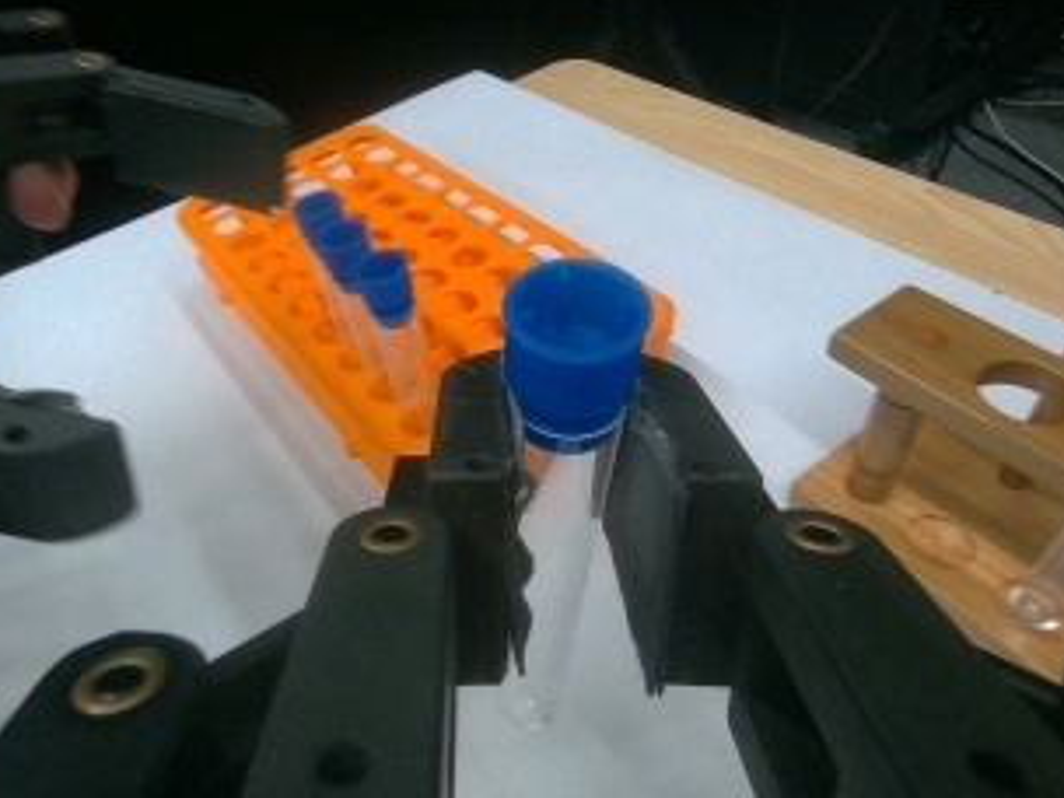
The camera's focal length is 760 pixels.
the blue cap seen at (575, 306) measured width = 12 millimetres.
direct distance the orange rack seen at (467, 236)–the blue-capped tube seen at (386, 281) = 136 millimetres.
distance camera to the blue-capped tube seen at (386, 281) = 212 millimetres.
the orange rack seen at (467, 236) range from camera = 341 millimetres.
